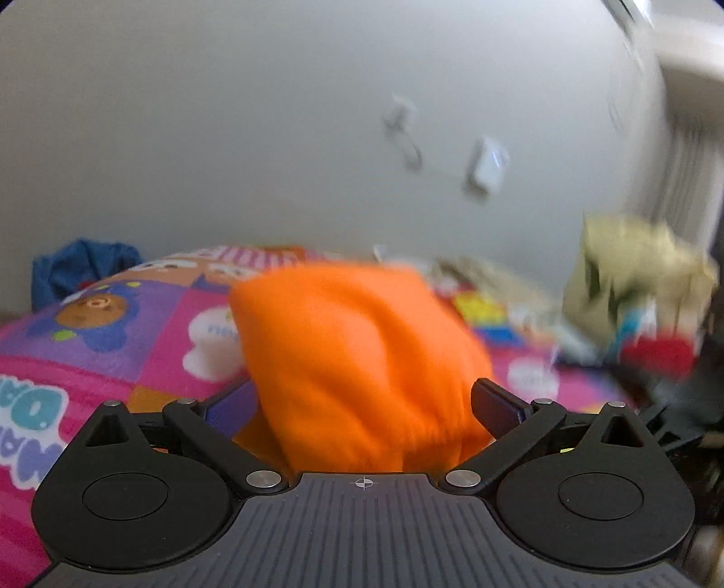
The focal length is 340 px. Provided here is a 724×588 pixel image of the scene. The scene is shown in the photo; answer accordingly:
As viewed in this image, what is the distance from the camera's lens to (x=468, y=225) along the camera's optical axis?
3.778 feet

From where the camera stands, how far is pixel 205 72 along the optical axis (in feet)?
2.109

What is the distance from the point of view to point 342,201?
0.953 meters

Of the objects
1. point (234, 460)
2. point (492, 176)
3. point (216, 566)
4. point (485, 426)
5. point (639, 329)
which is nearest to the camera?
point (216, 566)

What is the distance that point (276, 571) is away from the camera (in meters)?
0.037

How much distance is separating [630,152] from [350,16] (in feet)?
5.402

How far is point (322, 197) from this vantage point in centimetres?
92.7

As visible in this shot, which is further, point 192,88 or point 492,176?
point 492,176

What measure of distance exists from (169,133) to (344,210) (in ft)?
1.764

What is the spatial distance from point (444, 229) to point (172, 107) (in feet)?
3.004

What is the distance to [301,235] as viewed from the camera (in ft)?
3.124

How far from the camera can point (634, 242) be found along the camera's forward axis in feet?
2.414

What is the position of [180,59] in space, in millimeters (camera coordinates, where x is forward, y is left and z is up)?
(598, 442, 577)

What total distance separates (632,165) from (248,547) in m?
2.175

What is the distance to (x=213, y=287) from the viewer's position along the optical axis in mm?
395

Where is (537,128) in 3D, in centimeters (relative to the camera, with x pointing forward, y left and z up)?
(106.0, -66.9, 63.3)

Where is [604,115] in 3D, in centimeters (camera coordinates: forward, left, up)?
(115.0, -116.3, 85.9)

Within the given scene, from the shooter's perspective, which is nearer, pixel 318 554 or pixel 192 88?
pixel 318 554

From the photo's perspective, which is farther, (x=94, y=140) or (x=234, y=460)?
(x=94, y=140)

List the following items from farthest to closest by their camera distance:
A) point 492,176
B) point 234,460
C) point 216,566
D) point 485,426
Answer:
1. point 492,176
2. point 485,426
3. point 234,460
4. point 216,566

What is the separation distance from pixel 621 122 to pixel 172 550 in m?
2.058

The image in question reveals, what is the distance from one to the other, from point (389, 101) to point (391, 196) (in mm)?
293

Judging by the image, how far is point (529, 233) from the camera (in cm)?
126.3
